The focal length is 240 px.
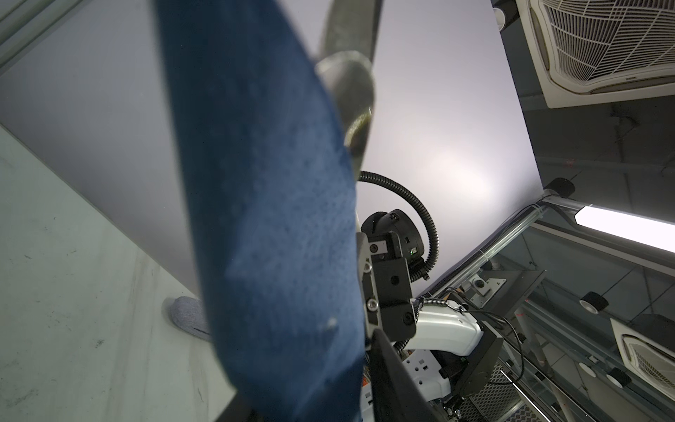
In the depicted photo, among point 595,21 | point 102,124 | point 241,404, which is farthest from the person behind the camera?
point 595,21

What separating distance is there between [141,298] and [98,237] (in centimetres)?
12.4

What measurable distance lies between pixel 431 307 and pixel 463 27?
603 millimetres

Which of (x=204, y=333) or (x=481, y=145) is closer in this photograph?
(x=204, y=333)

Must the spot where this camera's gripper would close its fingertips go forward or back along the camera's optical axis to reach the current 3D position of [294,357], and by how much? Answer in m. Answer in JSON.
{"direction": "back", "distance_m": 0.042}

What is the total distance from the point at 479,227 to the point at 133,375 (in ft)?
2.841

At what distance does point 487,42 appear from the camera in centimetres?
58.6

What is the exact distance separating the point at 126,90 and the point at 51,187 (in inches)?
8.08

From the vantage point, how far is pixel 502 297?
67.3 cm

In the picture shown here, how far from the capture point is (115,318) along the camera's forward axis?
351 millimetres

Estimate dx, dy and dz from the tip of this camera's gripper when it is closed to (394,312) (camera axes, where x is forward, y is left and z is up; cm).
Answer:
(6.6, -4.3, -1.4)

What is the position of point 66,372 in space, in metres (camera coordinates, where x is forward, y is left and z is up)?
(0.269, 0.301, -0.175)

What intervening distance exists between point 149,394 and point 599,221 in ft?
3.288

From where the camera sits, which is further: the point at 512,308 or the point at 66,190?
the point at 512,308

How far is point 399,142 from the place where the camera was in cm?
61.0

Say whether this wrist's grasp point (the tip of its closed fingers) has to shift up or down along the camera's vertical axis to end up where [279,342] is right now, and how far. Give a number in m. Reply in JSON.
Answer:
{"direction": "up", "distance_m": 0.025}

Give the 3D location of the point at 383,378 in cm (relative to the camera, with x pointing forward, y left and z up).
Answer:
(7.2, -1.6, -4.9)

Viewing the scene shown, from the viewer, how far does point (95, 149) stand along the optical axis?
47.4 centimetres

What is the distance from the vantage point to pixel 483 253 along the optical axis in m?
0.756

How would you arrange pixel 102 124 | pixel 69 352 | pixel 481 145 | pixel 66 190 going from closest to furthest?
pixel 69 352, pixel 66 190, pixel 102 124, pixel 481 145

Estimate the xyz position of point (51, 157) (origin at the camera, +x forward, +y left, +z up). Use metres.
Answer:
(0.460, 0.544, 0.091)

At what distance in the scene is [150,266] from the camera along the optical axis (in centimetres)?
47.1

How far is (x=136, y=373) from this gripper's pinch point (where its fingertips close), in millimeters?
395

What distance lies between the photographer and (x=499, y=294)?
0.692 metres

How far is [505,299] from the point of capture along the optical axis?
659 mm

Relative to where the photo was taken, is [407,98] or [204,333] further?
[407,98]
